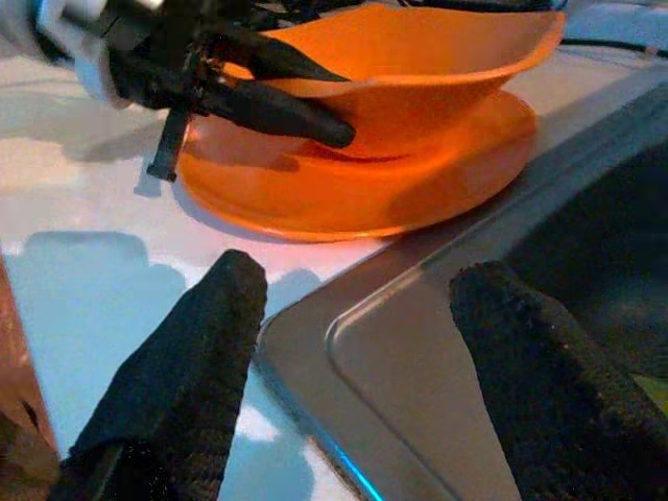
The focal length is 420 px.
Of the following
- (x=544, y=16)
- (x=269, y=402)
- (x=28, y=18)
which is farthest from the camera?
(x=544, y=16)

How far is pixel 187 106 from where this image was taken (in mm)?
198

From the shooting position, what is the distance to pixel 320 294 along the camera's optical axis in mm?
186

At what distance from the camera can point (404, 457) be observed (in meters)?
0.131

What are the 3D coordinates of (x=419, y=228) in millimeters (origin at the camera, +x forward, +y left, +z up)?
(206, -42, 8)

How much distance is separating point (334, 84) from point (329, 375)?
123 mm

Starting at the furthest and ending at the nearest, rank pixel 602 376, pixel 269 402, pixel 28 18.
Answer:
pixel 28 18 → pixel 269 402 → pixel 602 376

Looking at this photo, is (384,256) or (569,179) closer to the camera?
(384,256)

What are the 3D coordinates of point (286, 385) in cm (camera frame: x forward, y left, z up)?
(15.3, 1.7, -5.2)

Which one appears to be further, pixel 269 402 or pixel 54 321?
pixel 54 321

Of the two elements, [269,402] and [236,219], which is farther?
[236,219]

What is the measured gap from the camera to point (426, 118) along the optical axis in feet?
0.680

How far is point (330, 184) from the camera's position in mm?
245

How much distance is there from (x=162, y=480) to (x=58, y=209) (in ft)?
0.811

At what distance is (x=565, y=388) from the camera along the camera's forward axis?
6.4 centimetres

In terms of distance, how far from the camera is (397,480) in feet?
0.414

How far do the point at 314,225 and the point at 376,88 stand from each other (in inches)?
2.75

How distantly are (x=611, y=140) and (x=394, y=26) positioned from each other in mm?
174

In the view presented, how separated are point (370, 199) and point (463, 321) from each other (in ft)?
0.454

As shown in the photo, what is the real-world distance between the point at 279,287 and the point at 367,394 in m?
0.068

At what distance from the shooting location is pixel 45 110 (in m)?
0.370

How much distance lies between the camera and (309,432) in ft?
0.470

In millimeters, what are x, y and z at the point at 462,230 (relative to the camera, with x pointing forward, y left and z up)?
(217, -67, 8)
